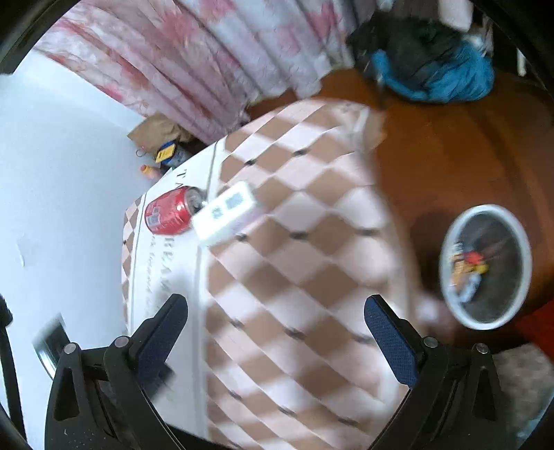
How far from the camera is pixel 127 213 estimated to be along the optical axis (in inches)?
19.16

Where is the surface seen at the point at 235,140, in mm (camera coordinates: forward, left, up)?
(346, 71, 165)

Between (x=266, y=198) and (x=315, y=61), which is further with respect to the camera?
(x=315, y=61)

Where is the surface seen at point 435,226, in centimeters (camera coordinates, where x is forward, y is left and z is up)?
(54.1, -50.6, 2.6)

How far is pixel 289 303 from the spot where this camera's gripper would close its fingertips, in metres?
0.12

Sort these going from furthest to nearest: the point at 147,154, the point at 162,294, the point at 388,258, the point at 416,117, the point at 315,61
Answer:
the point at 147,154
the point at 315,61
the point at 416,117
the point at 162,294
the point at 388,258

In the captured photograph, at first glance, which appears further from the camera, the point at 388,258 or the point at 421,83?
the point at 421,83

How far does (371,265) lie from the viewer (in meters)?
0.21

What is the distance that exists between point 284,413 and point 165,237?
36.2cm

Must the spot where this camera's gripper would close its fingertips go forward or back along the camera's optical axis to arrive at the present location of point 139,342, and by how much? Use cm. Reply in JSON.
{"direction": "back", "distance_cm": 6.6}

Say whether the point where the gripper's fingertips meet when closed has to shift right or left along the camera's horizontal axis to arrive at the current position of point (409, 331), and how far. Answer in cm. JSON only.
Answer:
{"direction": "right", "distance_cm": 5.4}

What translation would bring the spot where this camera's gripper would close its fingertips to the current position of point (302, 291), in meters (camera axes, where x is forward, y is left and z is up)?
(0.112, -0.030, -0.029)

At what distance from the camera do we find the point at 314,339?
0.22 metres

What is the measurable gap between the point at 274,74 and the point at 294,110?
0.73m

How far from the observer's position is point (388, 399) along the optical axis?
0.540ft

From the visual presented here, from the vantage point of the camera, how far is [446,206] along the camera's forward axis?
53.2 centimetres

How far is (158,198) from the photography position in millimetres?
321

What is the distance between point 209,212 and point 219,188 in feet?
0.21

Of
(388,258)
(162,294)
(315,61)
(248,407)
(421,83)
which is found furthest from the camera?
(315,61)

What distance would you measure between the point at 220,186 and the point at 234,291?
171 millimetres

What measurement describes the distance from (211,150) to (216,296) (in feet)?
0.86

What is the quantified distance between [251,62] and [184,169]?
0.69 meters

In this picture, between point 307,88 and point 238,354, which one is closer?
point 238,354

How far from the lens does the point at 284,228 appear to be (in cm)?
26.9

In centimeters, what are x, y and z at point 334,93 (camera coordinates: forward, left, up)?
(80.5, -27.3, 65.6)

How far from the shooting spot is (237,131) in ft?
1.15

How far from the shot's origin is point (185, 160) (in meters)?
1.00
